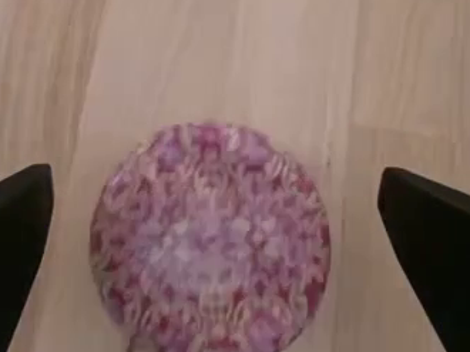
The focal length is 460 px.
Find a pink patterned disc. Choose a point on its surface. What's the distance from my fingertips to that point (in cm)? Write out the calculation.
Where the fingertips would meet: pixel (224, 189), depth ≈ 10.9 cm
Pink patterned disc: pixel (211, 234), depth ≈ 11.4 cm
Ahead = object depth − fingertip depth = 11.4 − 10.9 = 0.5 cm
Right of the fingertips ≈ -0.3 cm
Down from the fingertips ≈ 1.2 cm
Total distance = √(ahead² + right² + down²) = √(0.5² + (-0.3)² + 1.2²) = 1.3 cm
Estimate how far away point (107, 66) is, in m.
0.160
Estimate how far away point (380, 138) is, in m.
0.164
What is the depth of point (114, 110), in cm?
15.7
